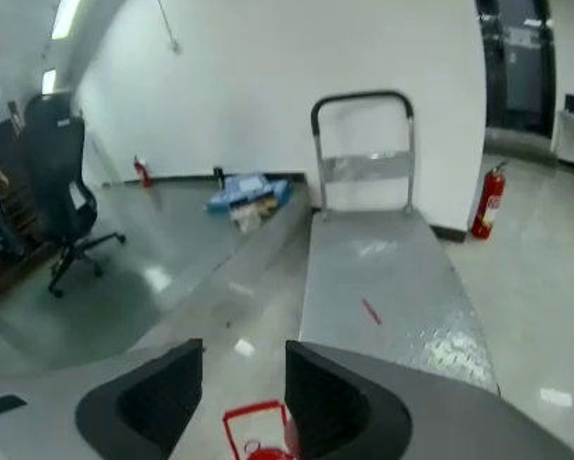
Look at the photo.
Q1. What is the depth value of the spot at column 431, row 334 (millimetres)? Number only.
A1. 598

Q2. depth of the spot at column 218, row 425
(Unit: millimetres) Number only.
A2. 562

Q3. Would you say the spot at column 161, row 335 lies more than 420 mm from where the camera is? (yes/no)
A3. yes

